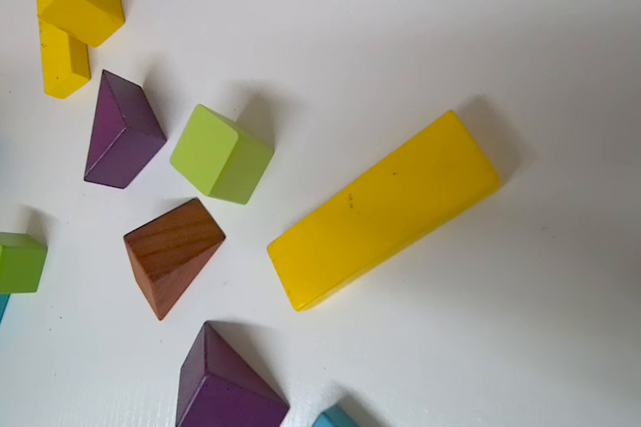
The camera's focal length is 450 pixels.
Is the green cube at (219, 157)'s width under 1.8 centimetres?
a) Yes
b) No
Answer: b)
Work out how far the yellow bar at (433, 177) is from the green cube at (219, 157).
a) 8.5 centimetres
b) 16.1 centimetres
Answer: a)
What's the overall length of the yellow bar at (433, 177)?
a) 2.4 centimetres
b) 16.7 centimetres
c) 4.6 centimetres
d) 8.7 centimetres
Answer: d)
Is the yellow bar at (433, 177) small enough across to fit a 1 centimetre opening?
a) Yes
b) No
Answer: b)
